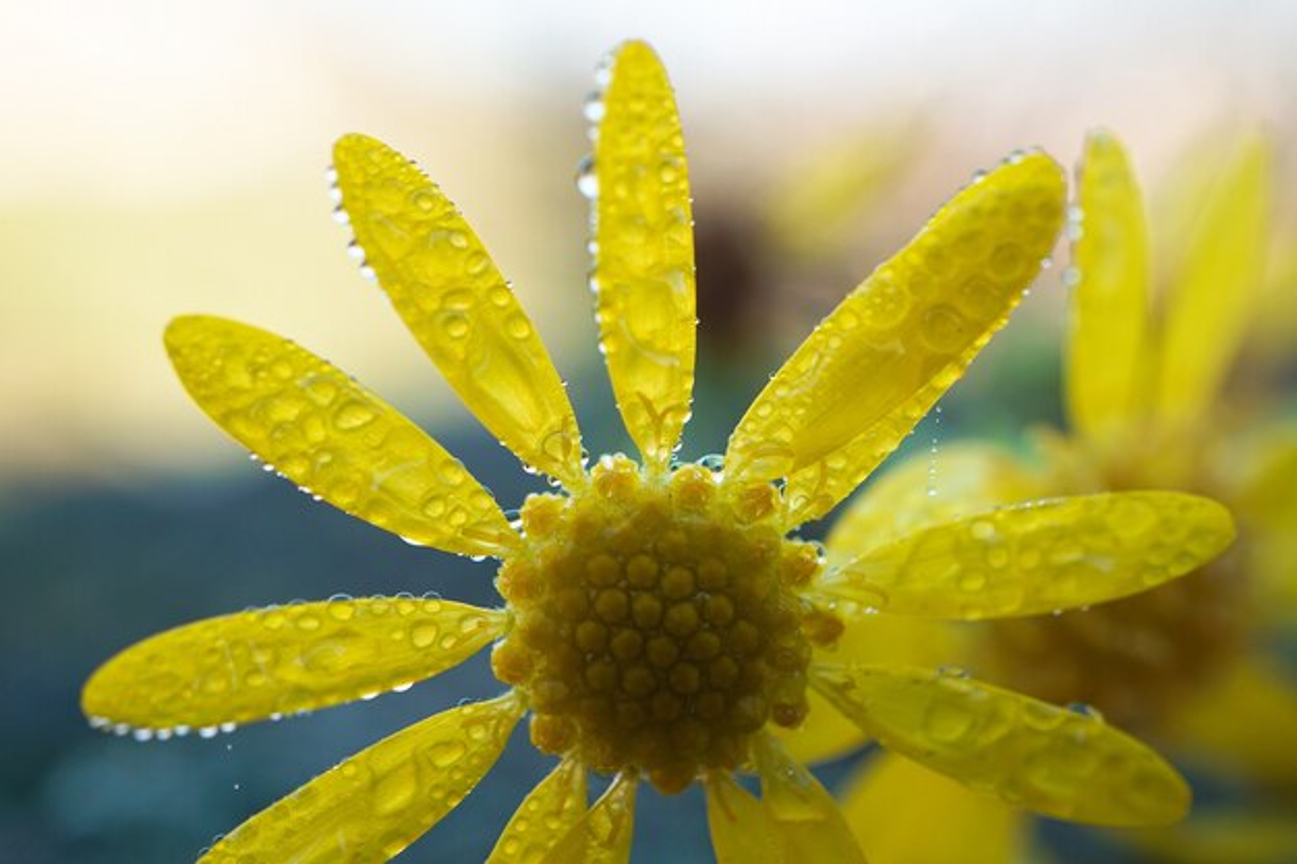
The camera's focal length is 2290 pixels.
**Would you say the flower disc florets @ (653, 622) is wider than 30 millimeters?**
No.

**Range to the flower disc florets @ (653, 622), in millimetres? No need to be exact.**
Close to 76 millimeters.

